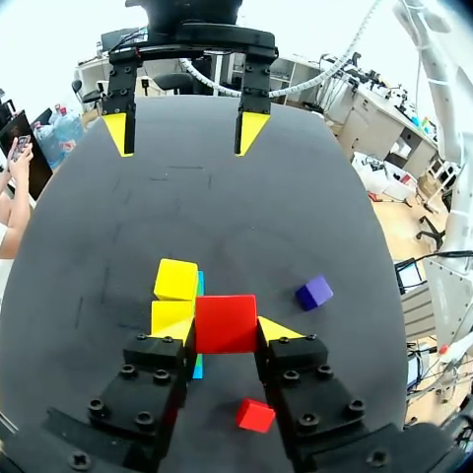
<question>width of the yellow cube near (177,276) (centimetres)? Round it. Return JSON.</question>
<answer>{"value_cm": 3}</answer>
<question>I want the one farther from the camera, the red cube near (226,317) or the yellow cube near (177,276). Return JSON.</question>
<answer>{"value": "yellow cube"}</answer>
